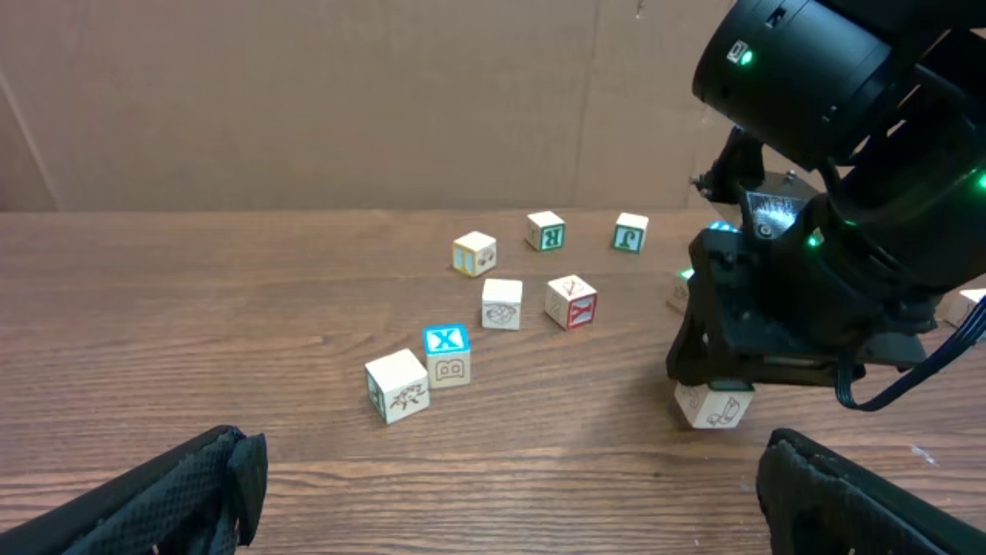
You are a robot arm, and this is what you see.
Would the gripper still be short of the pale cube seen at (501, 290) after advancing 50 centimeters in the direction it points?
No
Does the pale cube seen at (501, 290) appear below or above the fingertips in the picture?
Above
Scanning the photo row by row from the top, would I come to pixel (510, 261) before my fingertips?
Yes
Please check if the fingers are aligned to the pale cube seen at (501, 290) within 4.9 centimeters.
No
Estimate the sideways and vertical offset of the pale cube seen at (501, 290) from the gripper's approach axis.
Right by 0.6 centimeters and down by 11.2 centimeters
